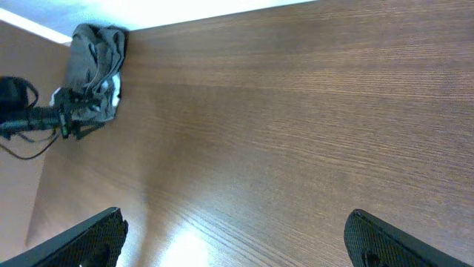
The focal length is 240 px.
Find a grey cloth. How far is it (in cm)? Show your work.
Position in the image: (98, 44)
Endpoints: (87, 120), (100, 27)
Size in the image = sqrt((100 - 87)^2 + (120 - 27)^2) = 94 px
Physical size ≈ 26.6 cm
Depth = focal length * physical size / size in the image = 240 * 26.6 / 94 = 67.9 cm
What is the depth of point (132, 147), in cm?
59.9
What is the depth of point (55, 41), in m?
0.892
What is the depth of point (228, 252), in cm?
39.9
